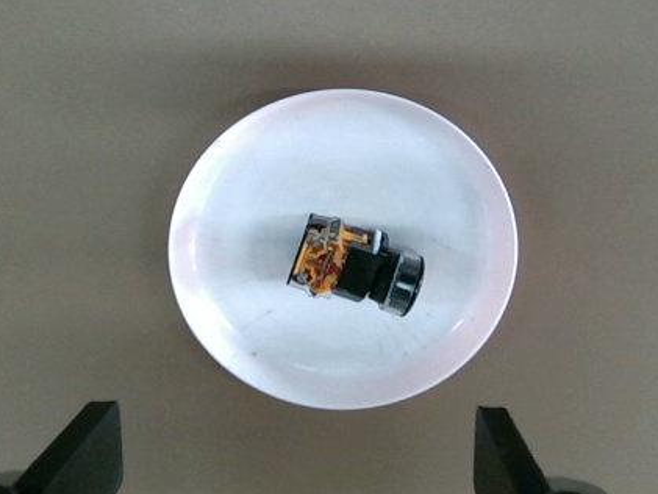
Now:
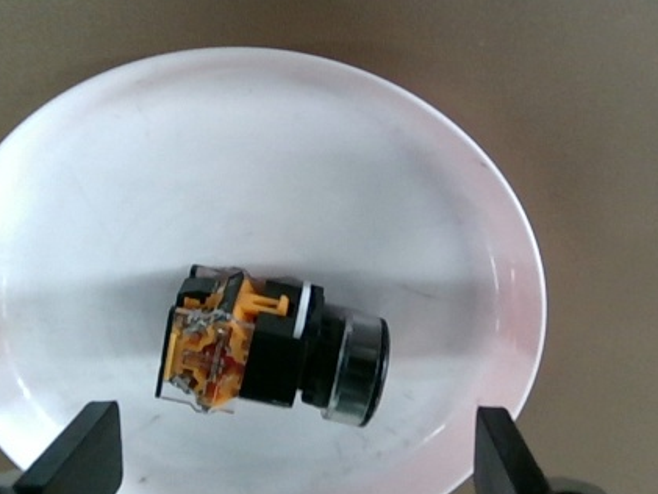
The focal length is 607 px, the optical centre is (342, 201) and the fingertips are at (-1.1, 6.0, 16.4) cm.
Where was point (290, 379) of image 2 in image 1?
[365, 282]
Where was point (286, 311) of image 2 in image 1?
[367, 242]
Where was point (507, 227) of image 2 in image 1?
[498, 209]
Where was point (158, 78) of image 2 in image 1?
[311, 102]
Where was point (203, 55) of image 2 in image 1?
[339, 92]
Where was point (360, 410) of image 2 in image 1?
[402, 305]
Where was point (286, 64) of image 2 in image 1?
[382, 101]
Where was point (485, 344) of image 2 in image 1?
[479, 282]
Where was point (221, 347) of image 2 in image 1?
[329, 257]
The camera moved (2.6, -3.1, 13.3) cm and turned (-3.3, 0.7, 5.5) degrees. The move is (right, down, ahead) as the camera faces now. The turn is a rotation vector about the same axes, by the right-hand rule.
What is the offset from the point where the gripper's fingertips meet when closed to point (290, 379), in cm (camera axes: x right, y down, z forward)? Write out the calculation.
Same point in image 1: (365, 282)
Lens distortion: small
Corrected for the turn = (365, 282) rotated by (3.3, -0.7, -5.5) degrees = (363, 244)
Parallax in y = 244 − 379 = -135 px
Pixels from centre = 244 − 201 = 43 px
Depth = (focal length × move down − pixels from centre × move ahead) ÷ parallax = (607 × (-3.1) − 43 × 13.3) ÷ (-135) = (-1881.7 − 571.9) ÷ (-135) = -2453.6 ÷ (-135) = 18.2 cm
Right of the camera = (x − centre x) × depth ÷ focal length = (290 − 342) × 18.2 ÷ 607 = -1.6 cm
Down from the camera = (y − centre y) × depth ÷ focal length = (379 − 201) × 18.2 ÷ 607 = 5.3 cm
Offset = (right, down, depth) − fingertips = (-1.6, 5.3, 18.2) − (-1.1, 6.0, 16.4) = (-0.5, -0.7, 1.8) cm
Between the fingers? no
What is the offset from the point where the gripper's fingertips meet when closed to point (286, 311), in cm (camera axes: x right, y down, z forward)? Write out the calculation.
Same point in image 1: (367, 242)
Lens distortion: small
Corrected for the turn = (367, 242) rotated by (3.3, -0.7, -5.5) degrees = (362, 205)
Parallax in y = 205 − 311 = -106 px
Pixels from centre = 205 − 201 = 4 px
Depth = (focal length × move down − pixels from centre × move ahead) ÷ parallax = (607 × (-3.1) − 4 × 13.3) ÷ (-106) = (-1881.7 − 53.2) ÷ (-106) = -1934.9 ÷ (-106) = 18.3 cm
Right of the camera = (x − centre x) × depth ÷ focal length = (286 − 342) × 18.3 ÷ 607 = -1.7 cm
Down from the camera = (y − centre y) × depth ÷ focal length = (311 − 201) × 18.3 ÷ 607 = 3.3 cm
Offset = (right, down, depth) − fingertips = (-1.7, 3.3, 18.3) − (-1.1, 6.0, 16.4) = (-0.6, -2.7, 1.9) cm
Between the fingers? no
